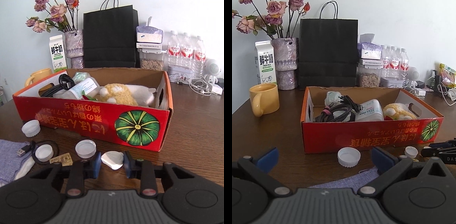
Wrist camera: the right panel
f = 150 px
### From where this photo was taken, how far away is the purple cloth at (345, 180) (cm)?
Its depth is about 21.3cm.

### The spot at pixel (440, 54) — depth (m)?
Approximately 0.774m.

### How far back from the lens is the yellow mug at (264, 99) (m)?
It's 0.379m away.

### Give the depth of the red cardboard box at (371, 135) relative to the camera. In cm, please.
Somewhere near 27.0cm.

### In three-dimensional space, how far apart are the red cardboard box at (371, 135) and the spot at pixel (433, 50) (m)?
Roughly 0.852m.

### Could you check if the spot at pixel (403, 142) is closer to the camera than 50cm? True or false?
True

